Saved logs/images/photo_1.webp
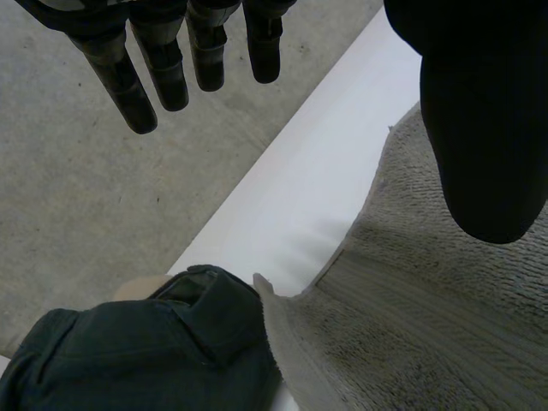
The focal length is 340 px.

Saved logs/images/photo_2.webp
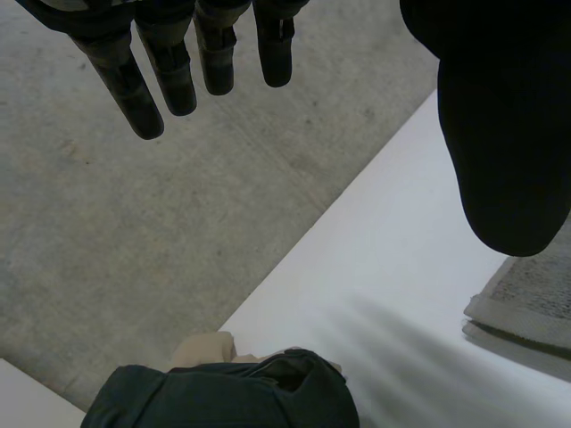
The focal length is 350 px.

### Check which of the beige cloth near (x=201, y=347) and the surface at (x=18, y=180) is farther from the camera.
surface at (x=18, y=180)

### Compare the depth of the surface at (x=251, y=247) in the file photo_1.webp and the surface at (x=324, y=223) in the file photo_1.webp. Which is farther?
surface at (x=251, y=247) in the file photo_1.webp

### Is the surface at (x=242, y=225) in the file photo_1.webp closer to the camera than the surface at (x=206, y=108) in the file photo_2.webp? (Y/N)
Y

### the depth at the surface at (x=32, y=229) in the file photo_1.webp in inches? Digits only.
21.9

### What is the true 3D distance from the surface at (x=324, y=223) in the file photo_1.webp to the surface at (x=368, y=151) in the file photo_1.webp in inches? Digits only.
3.7

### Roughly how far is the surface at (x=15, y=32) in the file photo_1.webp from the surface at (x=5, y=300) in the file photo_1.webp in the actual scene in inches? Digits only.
16.9

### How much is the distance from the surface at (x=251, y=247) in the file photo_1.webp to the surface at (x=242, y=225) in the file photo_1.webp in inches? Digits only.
3.2

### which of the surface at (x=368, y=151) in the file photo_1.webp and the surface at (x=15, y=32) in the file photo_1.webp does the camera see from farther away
surface at (x=15, y=32) in the file photo_1.webp

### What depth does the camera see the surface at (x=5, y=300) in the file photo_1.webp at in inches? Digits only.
21.9

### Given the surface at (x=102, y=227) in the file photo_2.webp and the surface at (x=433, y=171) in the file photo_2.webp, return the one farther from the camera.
surface at (x=102, y=227) in the file photo_2.webp

